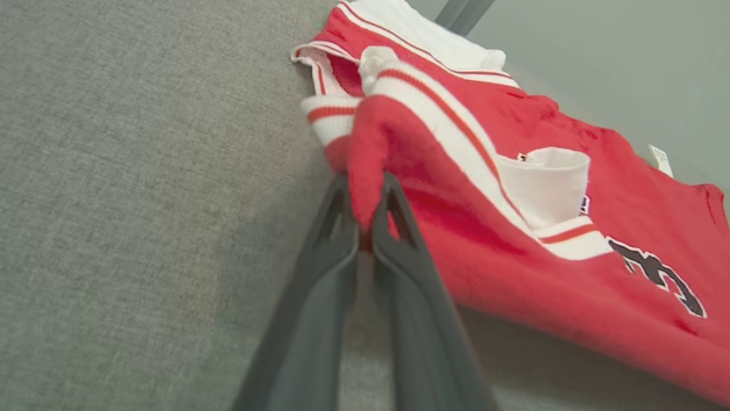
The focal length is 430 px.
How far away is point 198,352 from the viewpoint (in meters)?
0.134

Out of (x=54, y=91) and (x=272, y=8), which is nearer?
(x=54, y=91)

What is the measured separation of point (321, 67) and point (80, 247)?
147 millimetres

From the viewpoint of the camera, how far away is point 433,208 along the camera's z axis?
6.43 inches

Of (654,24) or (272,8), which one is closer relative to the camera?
(272,8)

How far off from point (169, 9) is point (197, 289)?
0.475 ft

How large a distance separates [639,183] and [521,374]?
22.4 centimetres

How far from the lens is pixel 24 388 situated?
0.109m

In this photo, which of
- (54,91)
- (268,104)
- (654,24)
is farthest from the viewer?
(654,24)

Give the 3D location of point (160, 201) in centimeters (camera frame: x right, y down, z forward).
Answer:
(-7.2, -0.1, 14.9)

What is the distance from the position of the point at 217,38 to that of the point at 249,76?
29 mm

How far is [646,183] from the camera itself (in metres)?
0.341

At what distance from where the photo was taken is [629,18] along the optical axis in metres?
0.644

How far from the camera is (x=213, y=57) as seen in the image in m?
0.198

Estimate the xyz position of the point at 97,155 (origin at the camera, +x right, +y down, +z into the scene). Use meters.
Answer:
(-0.094, -0.018, 0.146)

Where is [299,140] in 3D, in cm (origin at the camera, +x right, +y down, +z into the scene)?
(-3.0, -3.1, 19.8)

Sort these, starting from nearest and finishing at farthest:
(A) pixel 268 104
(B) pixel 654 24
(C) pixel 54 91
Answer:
(C) pixel 54 91, (A) pixel 268 104, (B) pixel 654 24

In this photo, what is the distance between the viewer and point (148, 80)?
17.3cm

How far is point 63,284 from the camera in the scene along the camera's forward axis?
4.87 inches

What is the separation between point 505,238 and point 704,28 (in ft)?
2.414

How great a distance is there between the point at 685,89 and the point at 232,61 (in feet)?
2.708

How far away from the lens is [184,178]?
159 millimetres

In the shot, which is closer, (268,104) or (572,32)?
(268,104)
